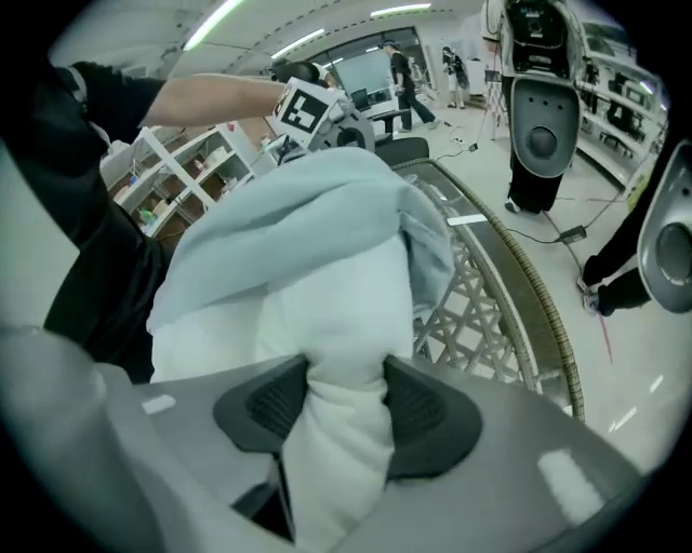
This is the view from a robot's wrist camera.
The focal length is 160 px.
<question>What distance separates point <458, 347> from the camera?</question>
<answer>Looks like 14.3 cm.</answer>
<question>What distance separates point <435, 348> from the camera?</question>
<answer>Looks like 15.3 cm.</answer>
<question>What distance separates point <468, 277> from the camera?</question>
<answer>Looks like 17.3 cm.</answer>
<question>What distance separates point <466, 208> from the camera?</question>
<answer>Looks like 21.7 cm.</answer>
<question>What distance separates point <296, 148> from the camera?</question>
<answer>Looks like 157.2 cm.</answer>
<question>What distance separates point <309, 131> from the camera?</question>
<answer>Looks like 18.7 cm.</answer>
